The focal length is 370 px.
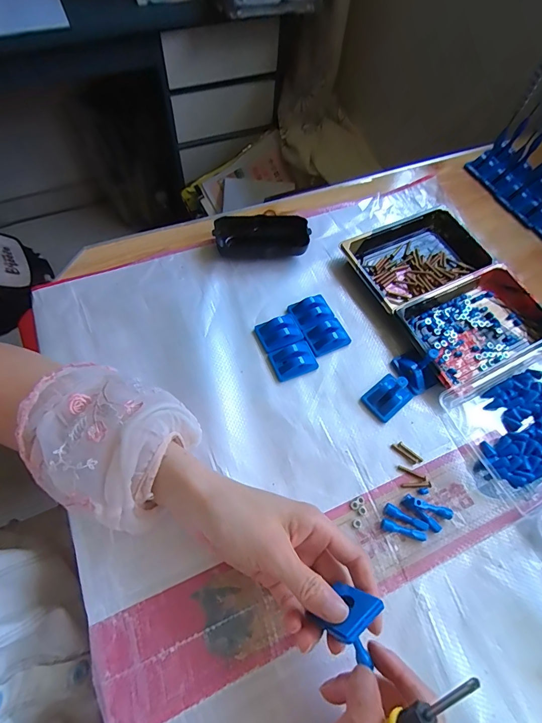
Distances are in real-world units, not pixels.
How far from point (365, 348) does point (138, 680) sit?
0.342m

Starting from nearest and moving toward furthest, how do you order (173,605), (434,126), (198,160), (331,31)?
1. (173,605)
2. (331,31)
3. (198,160)
4. (434,126)

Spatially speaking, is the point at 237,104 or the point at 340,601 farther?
the point at 237,104

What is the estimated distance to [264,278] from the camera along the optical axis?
0.430 meters

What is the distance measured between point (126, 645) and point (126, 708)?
36 mm

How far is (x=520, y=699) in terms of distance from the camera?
0.276 metres

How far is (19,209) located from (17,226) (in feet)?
0.259

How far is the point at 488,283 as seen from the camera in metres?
0.445

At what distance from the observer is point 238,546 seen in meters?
0.243

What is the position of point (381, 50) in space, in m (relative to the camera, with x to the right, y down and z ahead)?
(0.354, -0.998, 1.198)

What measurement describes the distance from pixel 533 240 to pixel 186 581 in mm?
578

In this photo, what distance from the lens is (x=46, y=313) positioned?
0.393 meters

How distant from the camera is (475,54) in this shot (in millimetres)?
1247

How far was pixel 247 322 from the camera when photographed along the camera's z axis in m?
0.405

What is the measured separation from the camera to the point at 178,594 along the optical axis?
0.290 metres

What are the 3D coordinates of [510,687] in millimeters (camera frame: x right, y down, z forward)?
(179, 243, 279)

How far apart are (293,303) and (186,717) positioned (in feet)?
1.183

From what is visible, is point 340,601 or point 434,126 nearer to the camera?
point 340,601

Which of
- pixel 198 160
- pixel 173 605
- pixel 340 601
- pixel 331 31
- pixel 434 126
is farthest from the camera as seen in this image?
pixel 434 126

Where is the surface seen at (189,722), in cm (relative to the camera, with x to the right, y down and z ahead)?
(-5.6, 24.7, 25.5)

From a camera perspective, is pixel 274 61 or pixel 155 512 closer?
pixel 155 512

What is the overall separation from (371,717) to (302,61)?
1.338 m

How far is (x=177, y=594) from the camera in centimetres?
29.0
